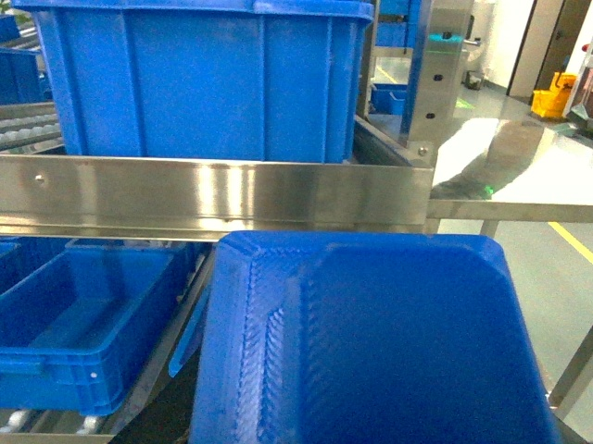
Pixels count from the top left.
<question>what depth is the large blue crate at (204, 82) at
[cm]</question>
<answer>37.1 centimeters</answer>
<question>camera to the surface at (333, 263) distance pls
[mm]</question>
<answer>70 millimeters</answer>
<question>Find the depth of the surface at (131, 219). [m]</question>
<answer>0.418 meters</answer>
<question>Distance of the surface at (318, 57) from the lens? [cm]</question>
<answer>36.1 centimeters</answer>
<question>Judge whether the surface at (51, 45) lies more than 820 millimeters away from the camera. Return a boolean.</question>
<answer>False</answer>
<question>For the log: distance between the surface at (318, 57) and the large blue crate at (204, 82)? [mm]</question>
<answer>115 millimeters</answer>
